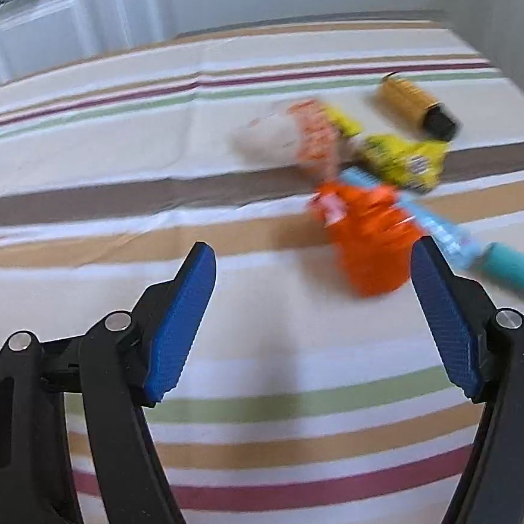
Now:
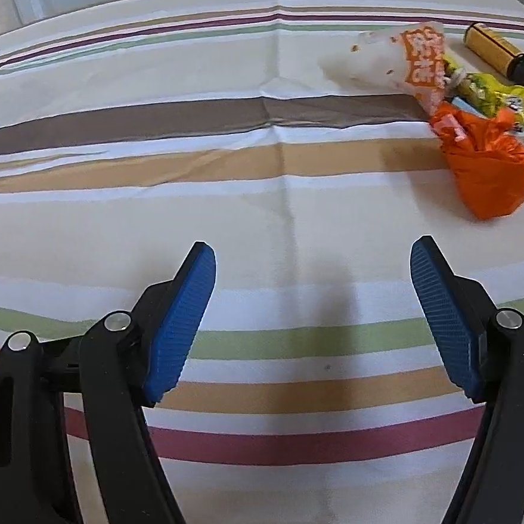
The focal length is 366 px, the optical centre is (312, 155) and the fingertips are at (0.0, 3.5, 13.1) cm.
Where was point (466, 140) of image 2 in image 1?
[344, 219]
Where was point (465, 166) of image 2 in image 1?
[348, 243]
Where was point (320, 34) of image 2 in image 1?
[233, 102]
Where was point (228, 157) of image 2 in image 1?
[136, 239]
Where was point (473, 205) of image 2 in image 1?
[356, 282]
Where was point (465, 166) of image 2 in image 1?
[349, 243]
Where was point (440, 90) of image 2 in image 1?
[332, 162]
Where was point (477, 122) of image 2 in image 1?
[357, 199]
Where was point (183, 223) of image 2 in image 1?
[104, 302]
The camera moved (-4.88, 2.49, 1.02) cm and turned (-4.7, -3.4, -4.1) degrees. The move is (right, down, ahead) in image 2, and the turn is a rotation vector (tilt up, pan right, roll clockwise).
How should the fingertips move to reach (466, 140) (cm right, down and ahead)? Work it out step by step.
In image 1: (344, 219)
Lens distortion: too large to triangulate
Depth ≈ 15.6 cm
Right of the camera ≈ 7.0 cm
Down from the camera ≈ -0.7 cm
Offset = (right, down, depth) - fingertips = (7.0, -0.7, 15.6) - (0.0, 3.5, 13.1) = (7.0, -4.2, 2.5) cm
Between the fingers? no
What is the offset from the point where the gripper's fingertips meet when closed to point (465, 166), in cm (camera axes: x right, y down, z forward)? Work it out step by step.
In image 1: (348, 243)
Lens distortion: too large to triangulate
Depth ≈ 15.6 cm
Right of the camera ≈ 6.9 cm
Down from the camera ≈ 0.5 cm
Offset = (right, down, depth) - fingertips = (6.9, 0.5, 15.6) - (0.0, 3.5, 13.1) = (6.9, -3.0, 2.5) cm
Between the fingers? no
